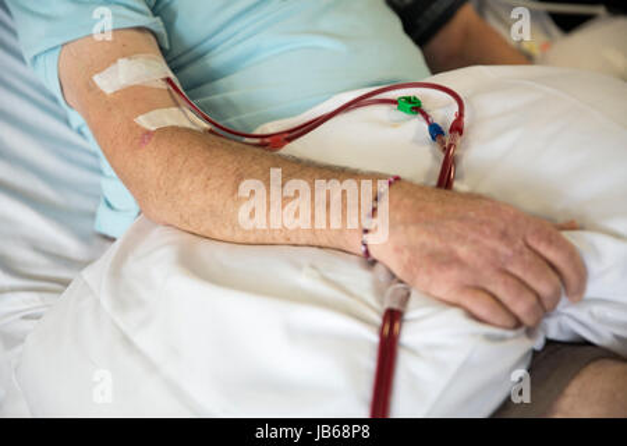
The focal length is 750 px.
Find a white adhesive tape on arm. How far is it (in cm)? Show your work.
Pixel: (134, 73)
Opposite edges: (94, 80), (167, 67)
Apparent span = √((167 - 94)² + (80 - 67)²) = 74 px
Real span ≈ 7.0 cm
Depth = focal length · real span / apparent span = 750 · 7.0 / 74 = 70.9 cm
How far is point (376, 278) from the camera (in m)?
0.588
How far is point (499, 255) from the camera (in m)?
0.550
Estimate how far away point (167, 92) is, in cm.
71.0
